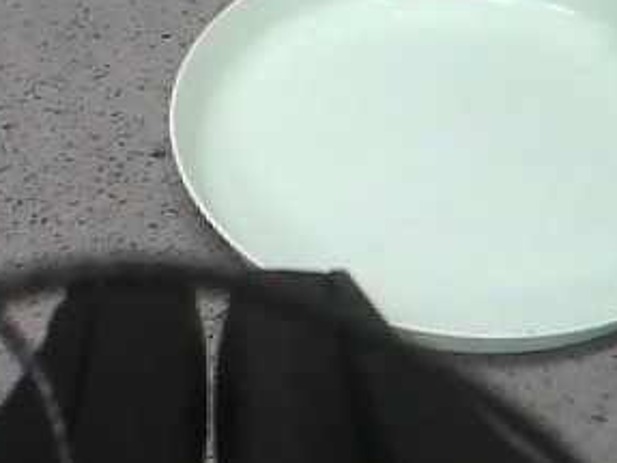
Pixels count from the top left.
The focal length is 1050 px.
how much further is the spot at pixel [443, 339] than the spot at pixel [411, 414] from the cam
~7.8 inches

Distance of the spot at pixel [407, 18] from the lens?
~15.6 inches

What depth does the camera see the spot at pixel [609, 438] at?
~11.2 inches

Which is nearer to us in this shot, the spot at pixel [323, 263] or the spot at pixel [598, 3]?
the spot at pixel [323, 263]

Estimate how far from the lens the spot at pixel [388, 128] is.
~14.0 inches

